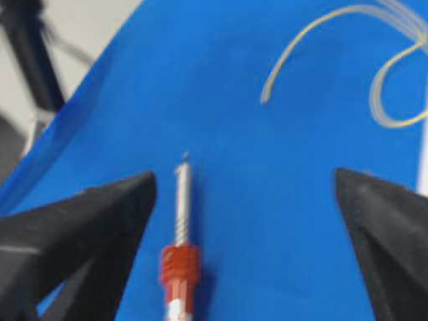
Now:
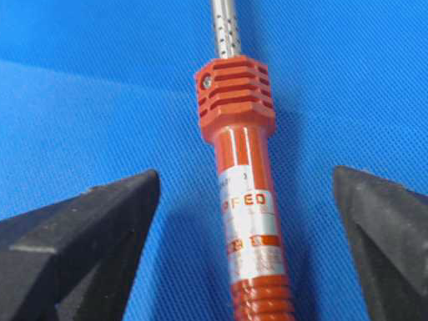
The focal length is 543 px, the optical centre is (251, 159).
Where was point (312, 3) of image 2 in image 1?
[237, 220]
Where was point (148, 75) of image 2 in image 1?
[141, 251]
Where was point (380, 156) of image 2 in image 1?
[253, 312]
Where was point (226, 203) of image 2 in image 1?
out of view
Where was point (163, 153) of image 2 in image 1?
[142, 296]
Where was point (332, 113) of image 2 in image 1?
[234, 285]
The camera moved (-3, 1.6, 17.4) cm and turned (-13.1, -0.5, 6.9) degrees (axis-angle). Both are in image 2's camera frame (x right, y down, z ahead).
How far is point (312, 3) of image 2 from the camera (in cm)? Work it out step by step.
Same point in image 1: (237, 220)
Lens distortion: small
Without the rotation = (237, 220) rotated by (13.1, 0.5, -6.9) degrees = (242, 97)
Disparity in y = 97 - 3 = 94 px
Pixels from centre = 97 - 159 = -62 px
Depth = (focal length · move down - pixels from centre · move ahead) / disparity = (543 · 1.6 - (-62) · 17.4) / 94 = (868.8 - (-1078.8)) / 94 = 1947.6 / 94 = 20.7 cm
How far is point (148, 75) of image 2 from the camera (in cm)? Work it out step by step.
Same point in image 1: (141, 251)
Lens distortion: small
Without the rotation = (141, 251) rotated by (13.1, 0.5, -6.9) degrees = (152, 138)
Disparity in y = 138 - 75 = 63 px
Pixels from centre = 138 - 159 = -21 px
Depth = (focal length · move down - pixels from centre · move ahead) / disparity = (543 · 1.6 - (-21) · 17.4) / 63 = (868.8 - (-365.4)) / 63 = 1234.2 / 63 = 19.6 cm
